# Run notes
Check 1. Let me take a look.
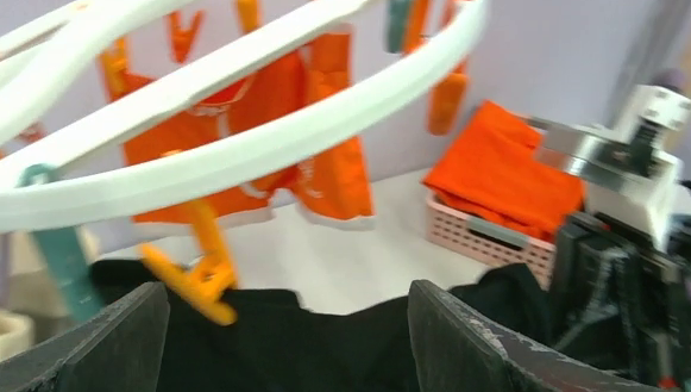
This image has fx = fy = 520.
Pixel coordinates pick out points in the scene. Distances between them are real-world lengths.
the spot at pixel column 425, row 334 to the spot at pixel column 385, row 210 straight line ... 70 cm
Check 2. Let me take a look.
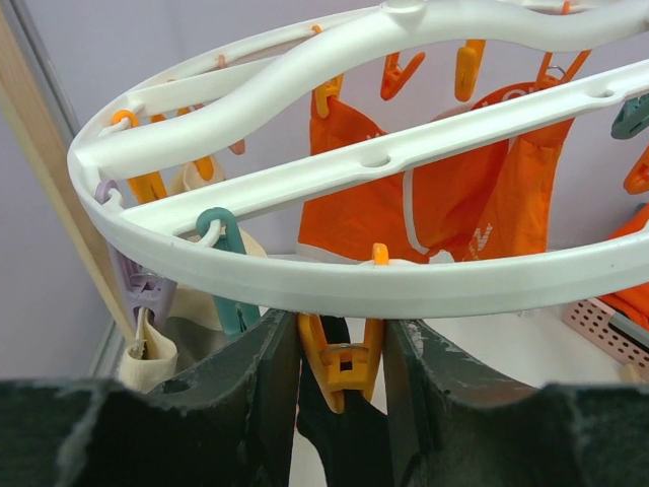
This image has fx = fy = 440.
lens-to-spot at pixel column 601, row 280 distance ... 11 cm
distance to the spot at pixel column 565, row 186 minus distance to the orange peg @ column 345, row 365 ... 53 cm
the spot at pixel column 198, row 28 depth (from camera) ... 51 cm
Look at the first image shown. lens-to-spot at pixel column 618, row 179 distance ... 27 cm
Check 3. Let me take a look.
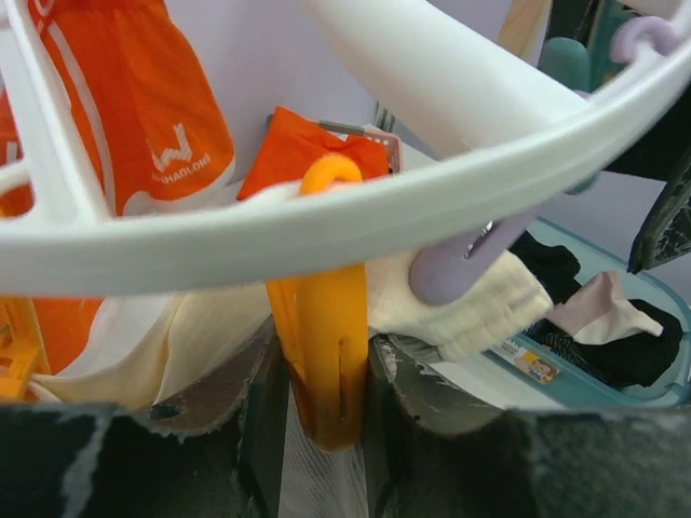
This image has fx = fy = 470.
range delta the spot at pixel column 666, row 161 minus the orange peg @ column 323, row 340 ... 10 cm
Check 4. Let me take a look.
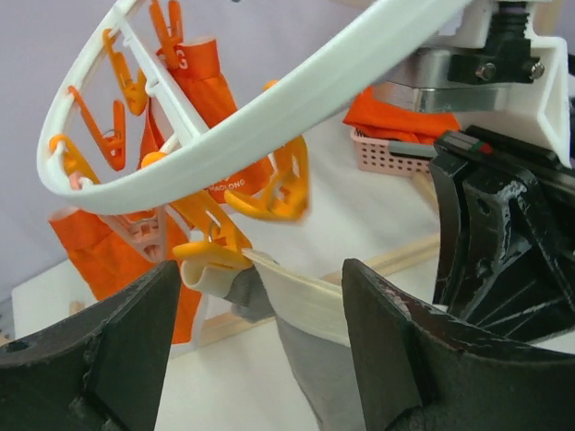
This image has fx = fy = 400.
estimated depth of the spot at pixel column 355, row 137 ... 65 cm
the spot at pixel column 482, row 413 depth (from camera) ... 6 cm
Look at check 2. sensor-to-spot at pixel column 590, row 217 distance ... 71 cm
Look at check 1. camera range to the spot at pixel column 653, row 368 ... 28 cm
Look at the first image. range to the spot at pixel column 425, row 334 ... 13 cm
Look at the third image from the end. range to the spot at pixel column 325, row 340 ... 13 cm
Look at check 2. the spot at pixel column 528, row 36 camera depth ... 23 cm
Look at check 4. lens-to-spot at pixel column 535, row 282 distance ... 20 cm
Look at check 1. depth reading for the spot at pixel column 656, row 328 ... 28 cm
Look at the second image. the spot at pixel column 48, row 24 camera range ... 51 cm
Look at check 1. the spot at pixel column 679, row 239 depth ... 30 cm
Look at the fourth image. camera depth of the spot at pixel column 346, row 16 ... 69 cm
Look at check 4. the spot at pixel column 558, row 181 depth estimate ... 15 cm
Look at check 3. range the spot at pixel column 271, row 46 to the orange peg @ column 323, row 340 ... 68 cm
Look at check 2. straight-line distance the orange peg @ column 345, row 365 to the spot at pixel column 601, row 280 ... 8 cm
